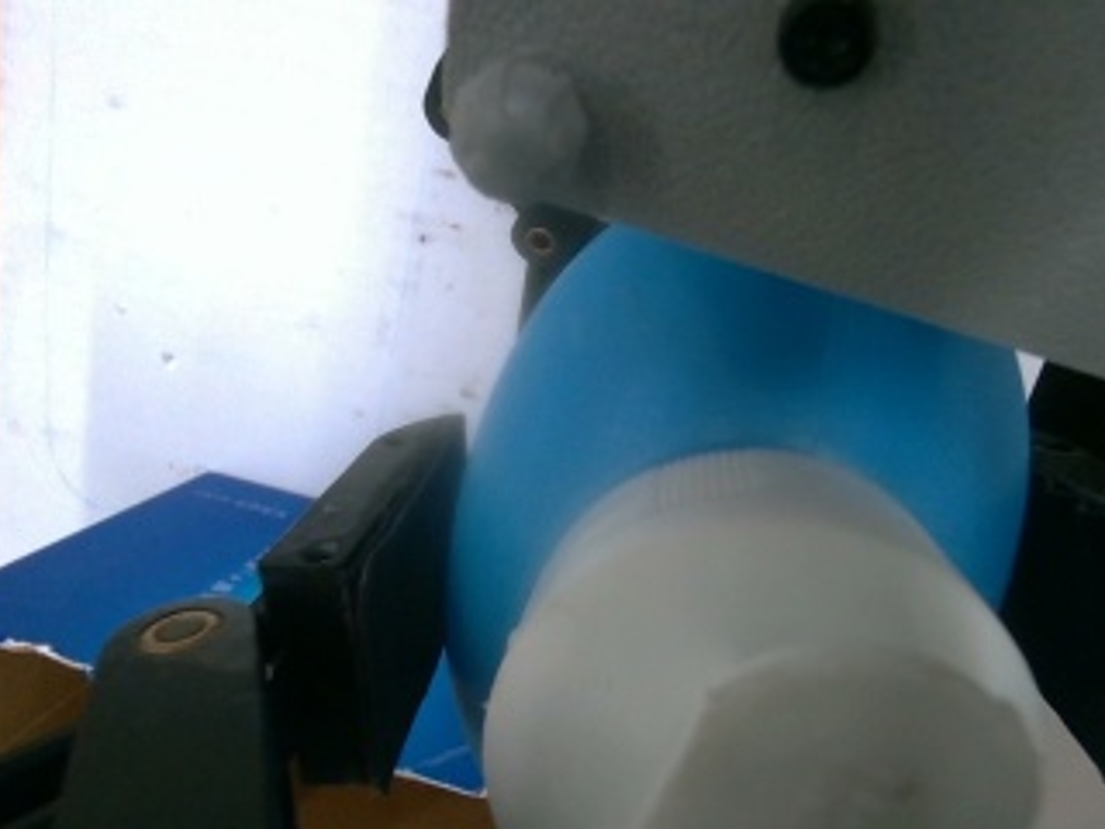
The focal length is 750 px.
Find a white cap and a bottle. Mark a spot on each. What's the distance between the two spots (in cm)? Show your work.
White cap: at (764, 678), depth ~ 4.8 cm
Bottle: at (802, 533), depth ~ 5.9 cm
Difference in the image plane ~ 0.9 cm
Depth difference = 5.9 - 4.8 = 1.1 cm
Distance = sqrt(difference in the image plane**2 + depth difference**2) = sqrt(0.9**2 + 1.1**2) = 1.4 cm
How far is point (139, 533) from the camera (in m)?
0.320
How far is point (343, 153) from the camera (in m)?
0.345
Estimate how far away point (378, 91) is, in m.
0.338
